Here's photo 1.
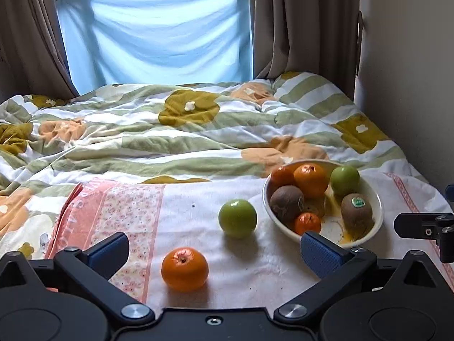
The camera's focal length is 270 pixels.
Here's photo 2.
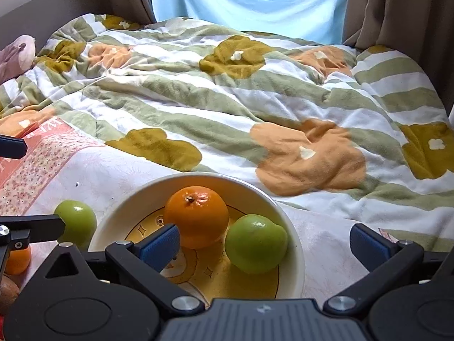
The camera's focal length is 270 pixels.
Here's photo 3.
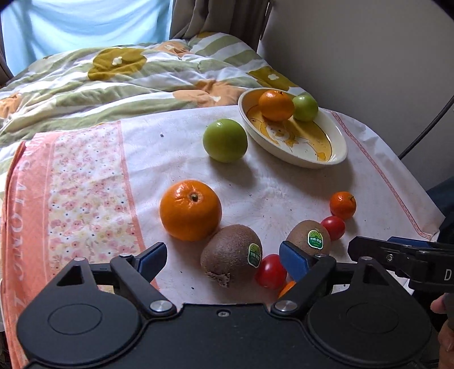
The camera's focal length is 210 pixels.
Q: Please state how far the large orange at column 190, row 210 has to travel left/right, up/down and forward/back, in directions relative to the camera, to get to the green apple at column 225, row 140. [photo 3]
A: 31 millimeters right / 78 millimeters up / 66 millimeters forward
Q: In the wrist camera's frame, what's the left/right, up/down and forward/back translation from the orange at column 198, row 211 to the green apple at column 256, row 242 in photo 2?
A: 51 millimeters right / 22 millimeters down / 15 millimeters back
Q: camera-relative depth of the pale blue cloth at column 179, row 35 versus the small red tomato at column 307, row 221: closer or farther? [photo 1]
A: farther
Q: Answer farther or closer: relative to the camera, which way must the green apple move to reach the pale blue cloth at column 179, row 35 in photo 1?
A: farther
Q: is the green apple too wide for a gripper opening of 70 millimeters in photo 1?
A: nope
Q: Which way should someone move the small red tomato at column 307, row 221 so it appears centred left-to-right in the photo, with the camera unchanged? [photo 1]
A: left
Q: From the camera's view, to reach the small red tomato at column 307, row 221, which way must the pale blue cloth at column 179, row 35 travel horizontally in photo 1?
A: right
